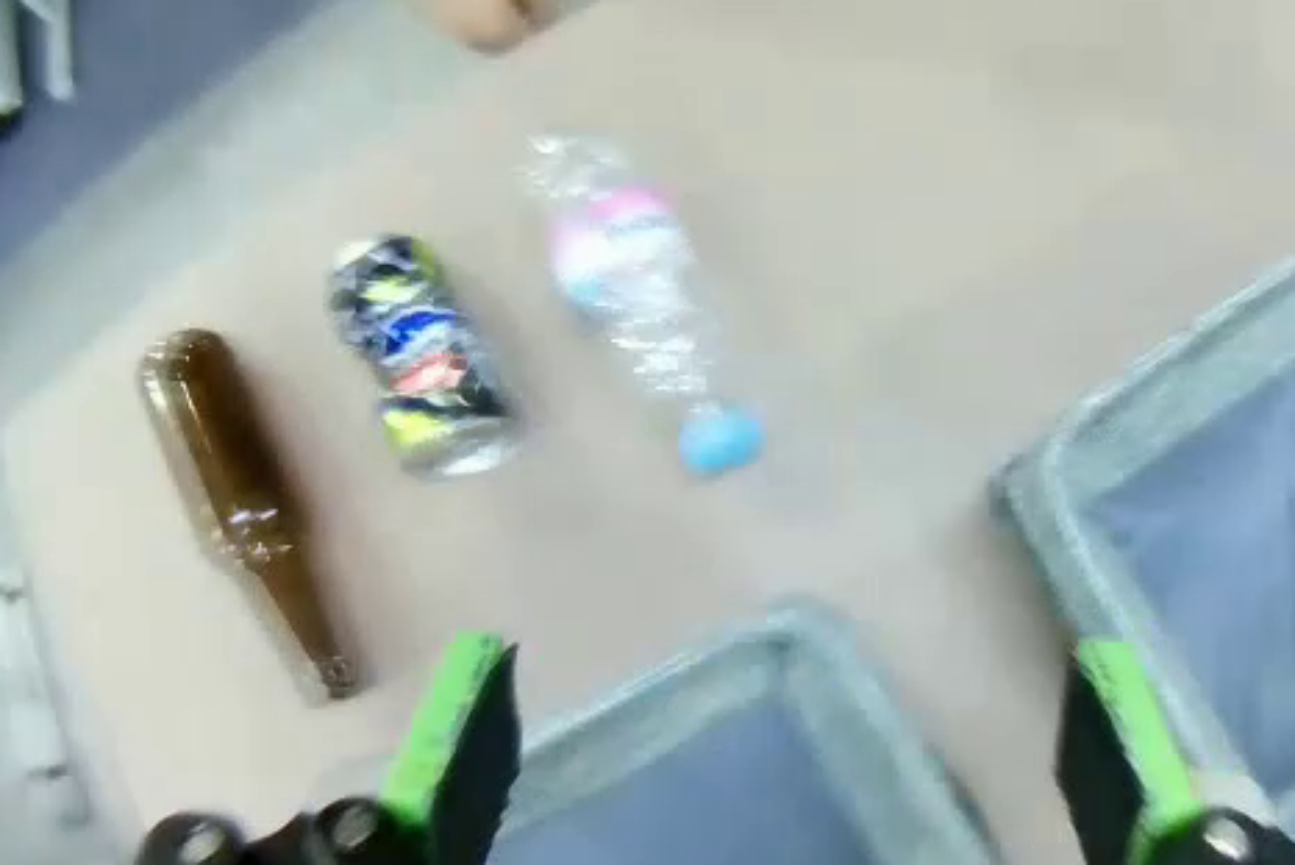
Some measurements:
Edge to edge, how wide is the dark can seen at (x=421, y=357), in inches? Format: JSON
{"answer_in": 2.0}
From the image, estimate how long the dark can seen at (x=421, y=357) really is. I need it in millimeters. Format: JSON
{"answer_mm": 120}
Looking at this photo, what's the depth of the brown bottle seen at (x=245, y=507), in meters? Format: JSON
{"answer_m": 0.435}
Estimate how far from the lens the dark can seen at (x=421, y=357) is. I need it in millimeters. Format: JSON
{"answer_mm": 432}
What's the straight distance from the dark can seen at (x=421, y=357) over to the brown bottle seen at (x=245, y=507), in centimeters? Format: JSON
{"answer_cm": 11.3}
